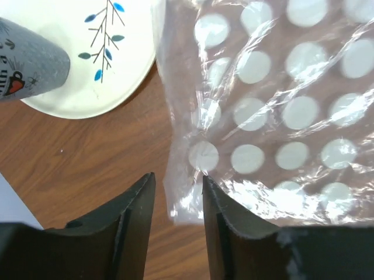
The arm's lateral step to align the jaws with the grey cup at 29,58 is 11.7 cm to the left.
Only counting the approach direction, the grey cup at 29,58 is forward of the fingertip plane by 8.5 cm.
